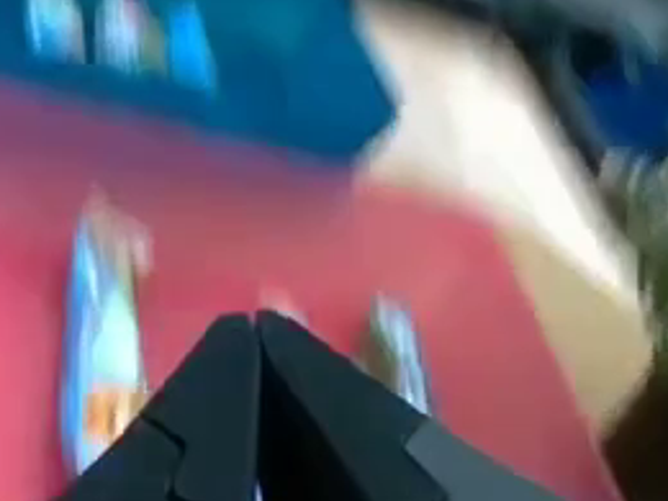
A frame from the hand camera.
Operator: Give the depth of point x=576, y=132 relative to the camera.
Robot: Looks like 68.8 cm.
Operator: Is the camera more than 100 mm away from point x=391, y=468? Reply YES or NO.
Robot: NO.
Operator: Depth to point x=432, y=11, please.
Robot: It's about 76.3 cm away.
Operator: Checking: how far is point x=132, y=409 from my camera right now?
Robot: Point x=132, y=409 sits about 28.2 cm away.
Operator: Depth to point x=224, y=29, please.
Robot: Point x=224, y=29 sits about 53.4 cm away.
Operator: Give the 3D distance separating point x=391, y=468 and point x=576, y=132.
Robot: Roughly 65.6 cm in a straight line.
